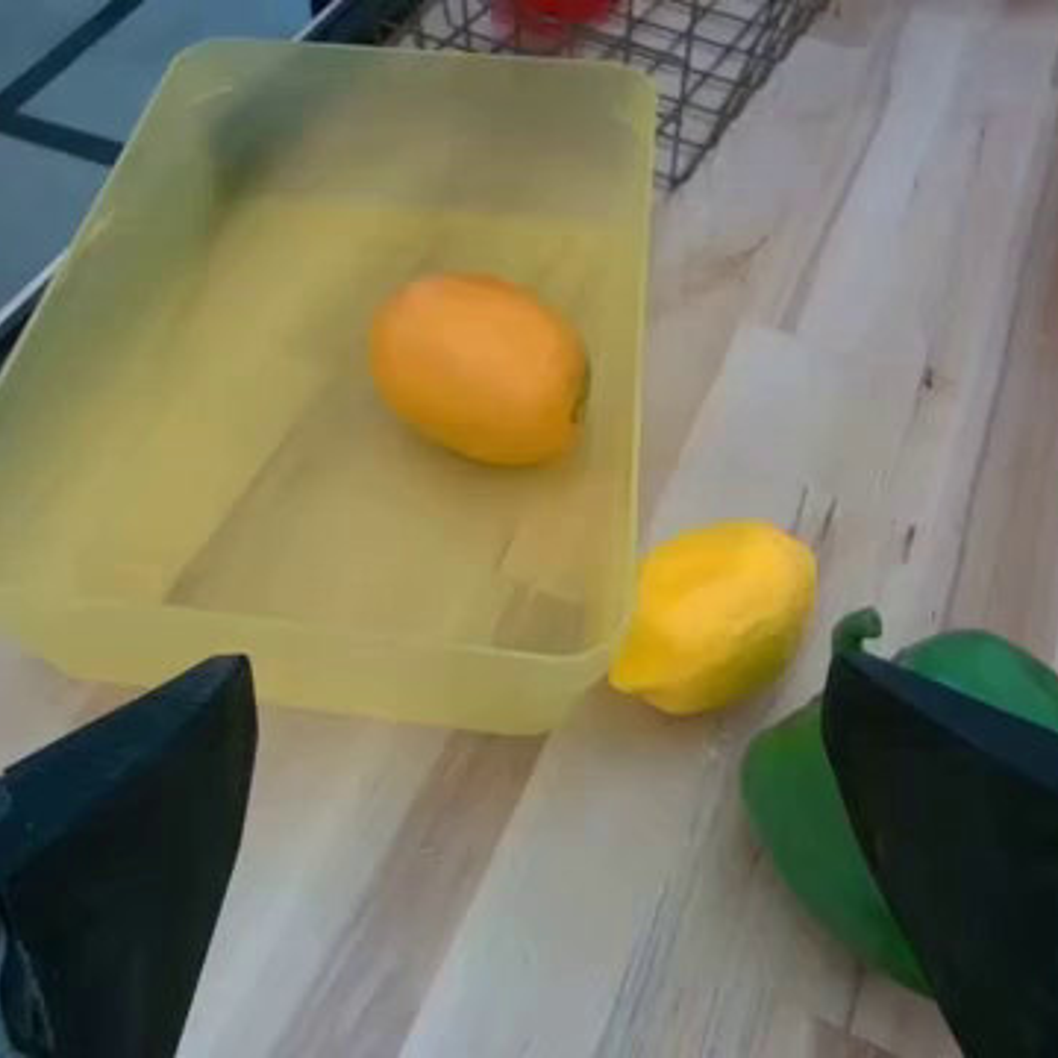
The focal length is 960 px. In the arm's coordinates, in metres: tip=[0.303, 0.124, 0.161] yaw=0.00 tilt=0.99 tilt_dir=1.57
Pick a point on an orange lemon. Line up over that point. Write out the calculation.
Orange lemon: pixel (480, 371)
Where the gripper would land: (497, 1003)
Error right in the picture: about -0.002 m
Error up in the picture: about 0.171 m
Picture right, in the arm's axes = (cos(yaw), sin(yaw)) = (cos(0.00), sin(0.00)) = (1.000, 0.000)
Picture up, in the arm's axes = (-sin(yaw), cos(yaw)) = (0.000, 1.000)
Move = error right * picture right + error up * picture up = -0.002 * (1.000, 0.000) + 0.171 * (0.000, 1.000) = (-0.002, 0.171) m
Target = tip + move = (0.303, 0.124) + (-0.002, 0.171) = (0.301, 0.295) m
Length of the move = sqrt((-0.002)^2 + 0.171^2) = 0.171 m
Lined up to begin with (within 0.02 m)? 0.171 >= 0.02, so no
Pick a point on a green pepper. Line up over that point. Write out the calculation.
Green pepper: pixel (815, 830)
Where the gripper would land: (497, 1003)
Error right in the picture: about 0.073 m
Error up in the picture: about 0.027 m
Picture right, in the arm's axes = (cos(yaw), sin(yaw)) = (cos(0.00), sin(0.00)) = (1.000, 0.000)
Picture up, in the arm's axes = (-sin(yaw), cos(yaw)) = (0.000, 1.000)
Move = error right * picture right + error up * picture up = 0.073 * (1.000, 0.000) + 0.027 * (0.000, 1.000) = (0.073, 0.027) m
Target = tip + move = (0.303, 0.124) + (0.073, 0.027) = (0.376, 0.151) m
Length of the move = sqrt(0.073^2 + 0.027^2) = 0.078 m
Lined up to begin with (within 0.02 m)? 0.078 >= 0.02, so no
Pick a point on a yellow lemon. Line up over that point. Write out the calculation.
Yellow lemon: pixel (709, 612)
Where the gripper would land: (497, 1003)
Error right in the picture: about 0.058 m
Error up in the picture: about 0.087 m
Picture right, in the arm's axes = (cos(yaw), sin(yaw)) = (cos(0.00), sin(0.00)) = (1.000, 0.000)
Picture up, in the arm's axes = (-sin(yaw), cos(yaw)) = (0.000, 1.000)
Move = error right * picture right + error up * picture up = 0.058 * (1.000, 0.000) + 0.087 * (0.000, 1.000) = (0.058, 0.087) m
Target = tip + move = (0.303, 0.124) + (0.058, 0.087) = (0.361, 0.211) m
Length of the move = sqrt(0.058^2 + 0.087^2) = 0.105 m
Lined up to begin with (within 0.02 m)? 0.105 >= 0.02, so no
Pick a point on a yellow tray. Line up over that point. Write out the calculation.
Yellow tray: pixel (298, 383)
Where the gripper would land: (497, 1003)
Error right in the picture: about -0.070 m
Error up in the picture: about 0.214 m
Picture right, in the arm's axes = (cos(yaw), sin(yaw)) = (cos(0.00), sin(0.00)) = (1.000, 0.000)
Picture up, in the arm's axes = (-sin(yaw), cos(yaw)) = (0.000, 1.000)
Move = error right * picture right + error up * picture up = -0.070 * (1.000, 0.000) + 0.214 * (0.000, 1.000) = (-0.070, 0.214) m
Target = tip + move = (0.303, 0.124) + (-0.070, 0.214) = (0.233, 0.338) m
Length of the move = sqrt((-0.070)^2 + 0.214^2) = 0.225 m
Lined up to begin with (within 0.02 m)? 0.225 >= 0.02, so no
